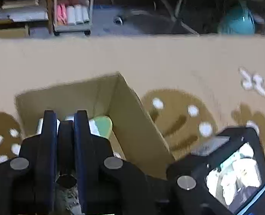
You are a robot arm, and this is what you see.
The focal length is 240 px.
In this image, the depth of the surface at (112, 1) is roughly 141 cm.
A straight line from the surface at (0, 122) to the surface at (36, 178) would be 32 cm long.
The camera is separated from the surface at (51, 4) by 102 cm.
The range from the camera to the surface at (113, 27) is 129 cm.
